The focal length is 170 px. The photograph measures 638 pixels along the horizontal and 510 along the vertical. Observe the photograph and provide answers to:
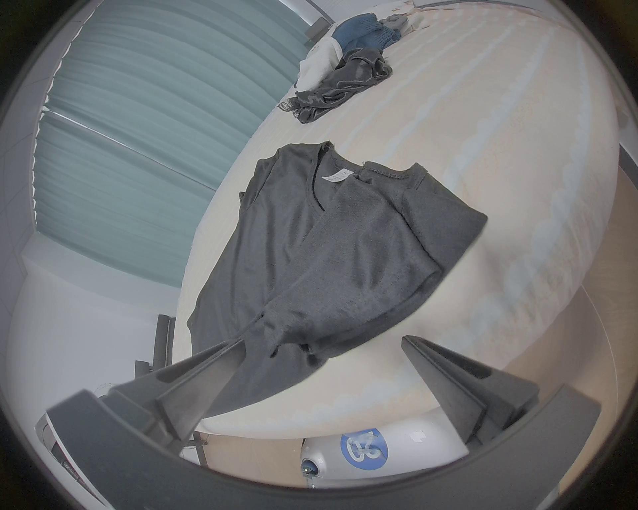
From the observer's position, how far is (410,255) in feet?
0.347

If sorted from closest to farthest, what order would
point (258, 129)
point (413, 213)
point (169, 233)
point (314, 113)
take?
1. point (413, 213)
2. point (314, 113)
3. point (258, 129)
4. point (169, 233)

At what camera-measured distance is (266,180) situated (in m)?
0.335

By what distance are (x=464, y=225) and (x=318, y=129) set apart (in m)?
0.312

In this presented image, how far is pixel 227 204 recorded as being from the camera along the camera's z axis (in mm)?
605

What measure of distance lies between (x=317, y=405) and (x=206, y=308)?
1.240 feet

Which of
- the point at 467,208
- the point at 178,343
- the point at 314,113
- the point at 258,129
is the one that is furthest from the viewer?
the point at 258,129

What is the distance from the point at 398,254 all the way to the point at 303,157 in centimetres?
23.3

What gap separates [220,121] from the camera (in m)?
1.076

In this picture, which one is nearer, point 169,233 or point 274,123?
point 274,123

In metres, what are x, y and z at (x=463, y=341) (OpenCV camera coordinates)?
(0.083, 0.050, 0.075)

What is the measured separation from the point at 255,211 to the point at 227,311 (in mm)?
203

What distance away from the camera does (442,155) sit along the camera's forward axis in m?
0.111

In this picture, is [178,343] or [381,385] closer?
[381,385]

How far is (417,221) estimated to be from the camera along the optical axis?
10.6 cm

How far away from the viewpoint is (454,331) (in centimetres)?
7.9

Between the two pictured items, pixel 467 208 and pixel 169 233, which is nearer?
pixel 467 208

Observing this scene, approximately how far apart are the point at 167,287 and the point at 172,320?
52.2 cm

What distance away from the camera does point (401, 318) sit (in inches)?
3.87

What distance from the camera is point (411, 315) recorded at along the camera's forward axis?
9.8 cm

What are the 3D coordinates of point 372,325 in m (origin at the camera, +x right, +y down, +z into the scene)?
(0.037, 0.048, 0.110)

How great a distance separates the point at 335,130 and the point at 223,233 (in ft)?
1.371

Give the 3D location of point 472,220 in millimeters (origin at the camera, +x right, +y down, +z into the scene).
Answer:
(90, -20, 79)
